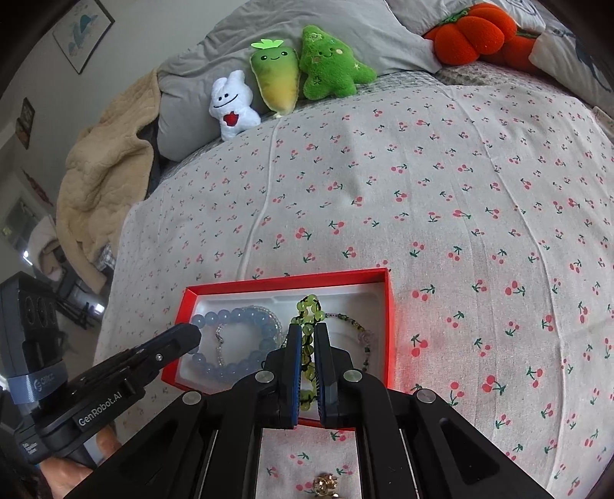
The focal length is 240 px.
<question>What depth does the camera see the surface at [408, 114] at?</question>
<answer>~245 mm</answer>
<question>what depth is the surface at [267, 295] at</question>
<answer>~174 mm</answer>
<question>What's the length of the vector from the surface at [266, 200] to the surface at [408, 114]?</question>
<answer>~230 mm</answer>
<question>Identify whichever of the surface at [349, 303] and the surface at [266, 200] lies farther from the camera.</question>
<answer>The surface at [266, 200]</answer>
